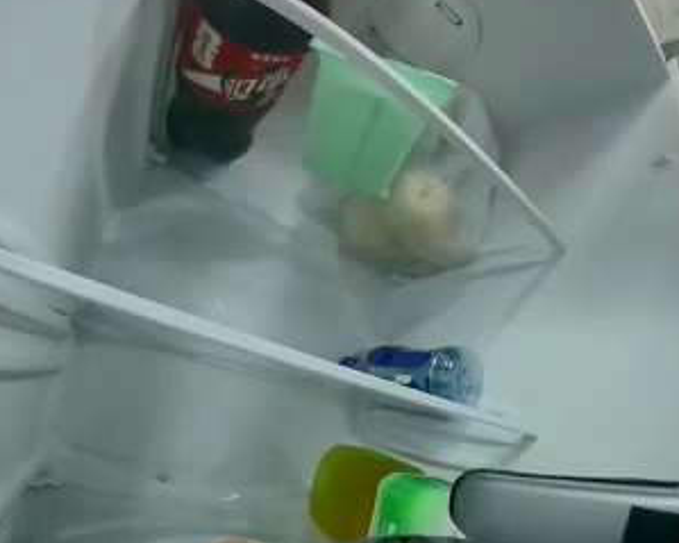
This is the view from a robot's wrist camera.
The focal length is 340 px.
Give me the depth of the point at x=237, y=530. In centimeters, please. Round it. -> 33 centimeters
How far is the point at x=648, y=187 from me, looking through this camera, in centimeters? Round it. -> 27 centimeters
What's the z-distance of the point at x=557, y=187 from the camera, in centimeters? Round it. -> 37 centimeters
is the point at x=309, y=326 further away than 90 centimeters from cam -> no
